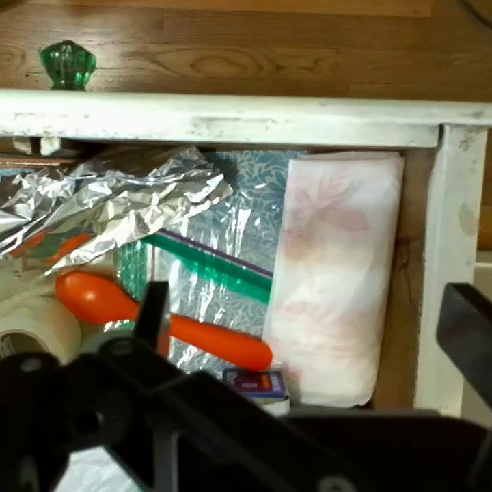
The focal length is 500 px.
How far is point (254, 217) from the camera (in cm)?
34.5
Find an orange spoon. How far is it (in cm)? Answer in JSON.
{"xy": [97, 301], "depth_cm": 34.2}
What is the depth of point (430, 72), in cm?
94.0
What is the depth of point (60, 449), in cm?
11.1
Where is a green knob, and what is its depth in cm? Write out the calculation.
Location: (66, 59)
Edge pixels: (43, 65), (95, 65)
Size in the image = 95 - 43 = 52 px
Physical size: about 2.8 cm
Depth = focal length * physical size / size in the image = 500 * 2.8 / 52 = 26.9 cm
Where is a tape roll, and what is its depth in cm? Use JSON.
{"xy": [39, 329], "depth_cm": 30.4}
